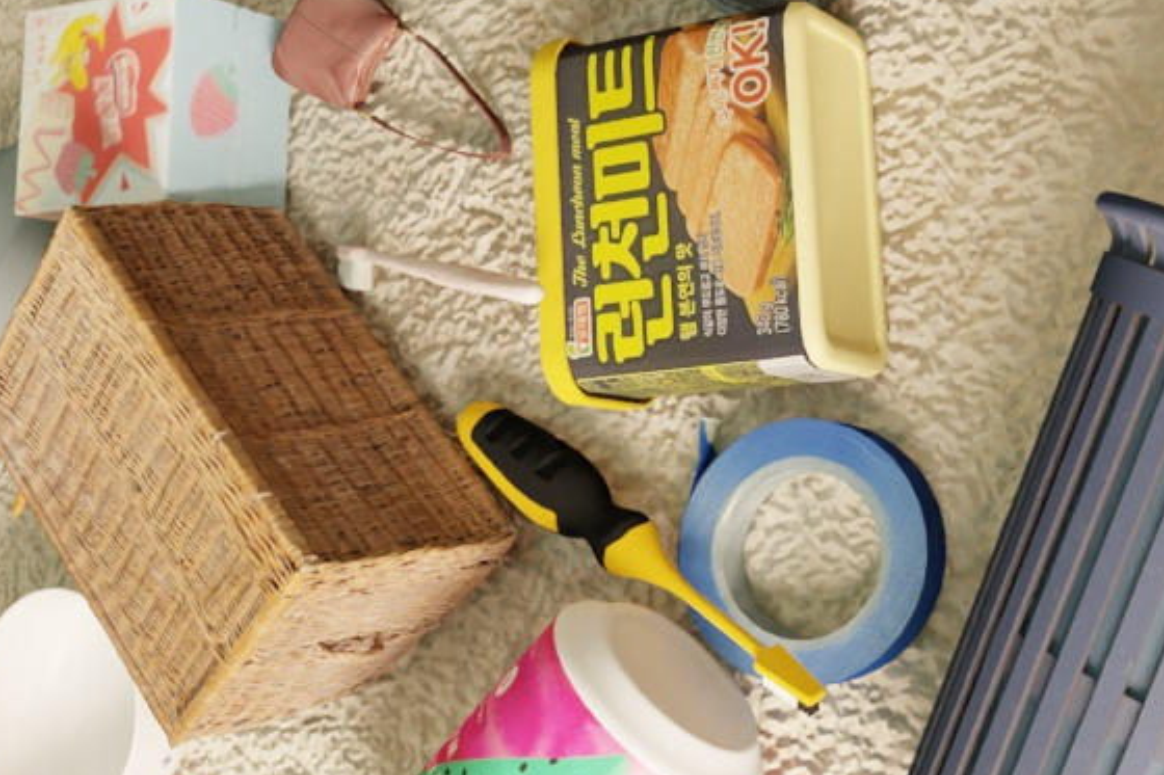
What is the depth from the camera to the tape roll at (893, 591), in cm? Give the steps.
Opposite edges: (675, 556), (945, 554)
Real span across the line of sight ≈ 9.3 cm
Span in pixels = √((945 − 675)² + (556 − 554)²) = 270 px
Focal length ≈ 1910 px
Distance from the camera = focal length × real span / span in pixels = 1910 × 9.3 / 270 = 65.8 cm
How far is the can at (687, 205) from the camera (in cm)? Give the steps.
Opposite edges: (710, 19), (707, 393)
Real span across the line of sight ≈ 13.1 cm
Span in pixels = √((710 − 707)² + (393 − 19)²) = 374 px
Distance from the camera = focal length × real span / span in pixels = 1910 × 13.1 / 374 = 66.9 cm
